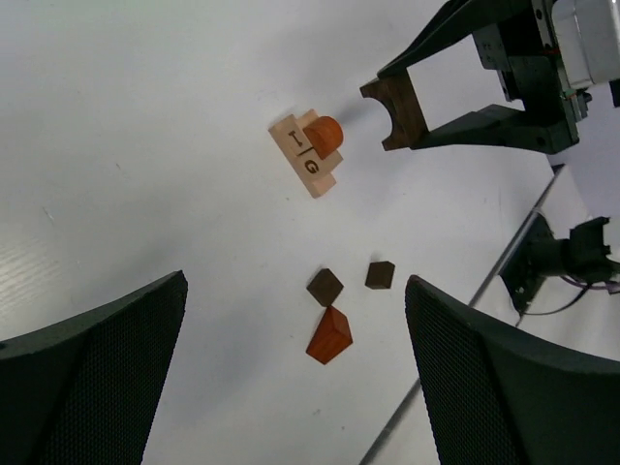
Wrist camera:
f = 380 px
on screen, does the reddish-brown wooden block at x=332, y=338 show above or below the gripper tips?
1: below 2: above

1

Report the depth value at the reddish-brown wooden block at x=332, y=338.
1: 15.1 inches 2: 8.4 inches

1

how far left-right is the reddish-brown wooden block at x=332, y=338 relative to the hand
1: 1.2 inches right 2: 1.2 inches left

1

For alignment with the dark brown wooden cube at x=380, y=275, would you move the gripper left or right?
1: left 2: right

2

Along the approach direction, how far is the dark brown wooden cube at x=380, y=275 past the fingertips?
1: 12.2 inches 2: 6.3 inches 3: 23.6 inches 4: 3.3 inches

2

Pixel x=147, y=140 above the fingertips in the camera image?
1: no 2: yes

2

